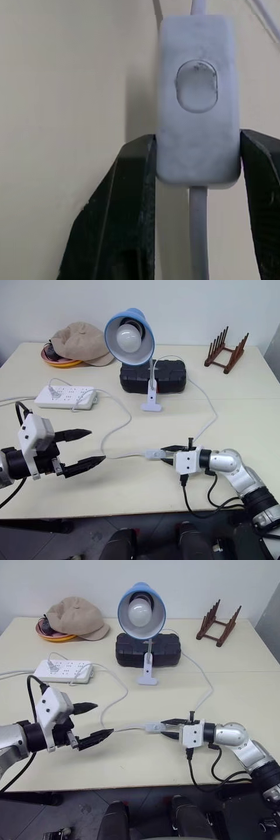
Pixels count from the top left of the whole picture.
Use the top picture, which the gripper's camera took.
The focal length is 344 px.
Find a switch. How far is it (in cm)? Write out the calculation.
Location: (195, 108)
Opposite edges: (196, 60), (196, 113)
Span in the image = 113 - 60 = 53 px
Physical span: about 1.6 cm
Depth = focal length * physical span / span in the image = 344 * 1.6 / 53 = 10.4 cm
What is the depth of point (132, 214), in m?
0.065
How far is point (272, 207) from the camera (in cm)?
7.0
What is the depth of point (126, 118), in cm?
13.6
